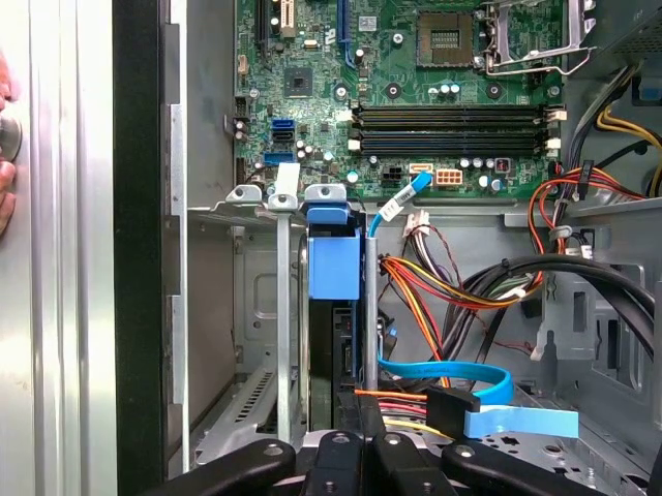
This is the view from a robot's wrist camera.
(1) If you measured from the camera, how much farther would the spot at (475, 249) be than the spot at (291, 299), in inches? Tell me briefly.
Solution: About 5.4 in.
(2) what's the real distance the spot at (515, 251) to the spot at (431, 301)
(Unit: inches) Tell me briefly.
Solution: Close to 3.0 in.
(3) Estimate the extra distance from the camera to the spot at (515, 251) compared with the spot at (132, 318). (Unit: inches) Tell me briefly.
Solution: by 6.3 in
